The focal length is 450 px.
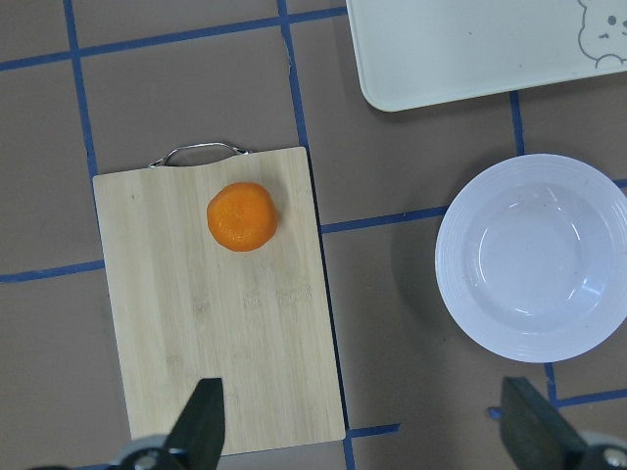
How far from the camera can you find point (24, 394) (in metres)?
0.532

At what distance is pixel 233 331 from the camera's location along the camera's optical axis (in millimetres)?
521

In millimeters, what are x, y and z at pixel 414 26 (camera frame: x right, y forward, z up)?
(109, 508, 233)

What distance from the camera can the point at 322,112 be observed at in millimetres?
515

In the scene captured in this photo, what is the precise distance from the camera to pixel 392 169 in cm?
51.7

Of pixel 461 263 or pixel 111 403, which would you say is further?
pixel 111 403

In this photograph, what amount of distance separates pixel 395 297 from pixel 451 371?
0.108 metres

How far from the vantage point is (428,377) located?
52.5cm

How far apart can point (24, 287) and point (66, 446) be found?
0.194 metres

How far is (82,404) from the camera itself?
1.745 feet

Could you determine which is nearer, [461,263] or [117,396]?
[461,263]

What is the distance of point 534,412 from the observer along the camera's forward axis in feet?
0.407

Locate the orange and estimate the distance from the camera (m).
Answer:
[242, 215], 0.447 m

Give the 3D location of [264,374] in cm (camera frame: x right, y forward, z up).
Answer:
(-6.2, 52.2, -16.2)

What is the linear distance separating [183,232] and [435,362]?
0.326 m

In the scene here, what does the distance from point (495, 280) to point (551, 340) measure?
0.086 m

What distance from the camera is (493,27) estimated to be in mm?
507
